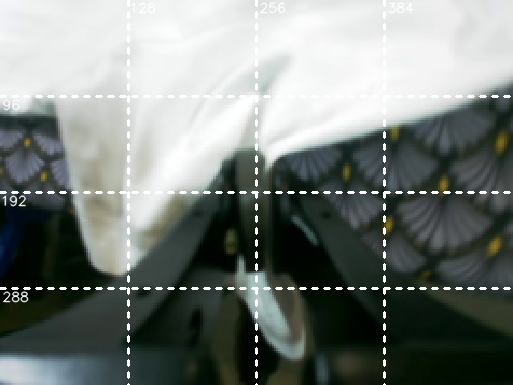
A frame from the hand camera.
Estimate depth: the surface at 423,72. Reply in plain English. The surface at 423,72 sits about 110 millimeters away.
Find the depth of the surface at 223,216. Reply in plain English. Its depth is about 90 millimeters.
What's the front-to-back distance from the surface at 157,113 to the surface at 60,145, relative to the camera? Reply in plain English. Something like 47 millimeters.
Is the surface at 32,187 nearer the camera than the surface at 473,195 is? no
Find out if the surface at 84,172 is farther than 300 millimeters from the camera no
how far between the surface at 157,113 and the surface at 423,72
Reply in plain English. The distance is about 111 millimeters.
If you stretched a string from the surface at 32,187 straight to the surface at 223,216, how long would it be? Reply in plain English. Straight line: 160 millimeters.
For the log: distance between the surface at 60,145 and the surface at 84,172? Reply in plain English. About 66 millimeters, straight-line.
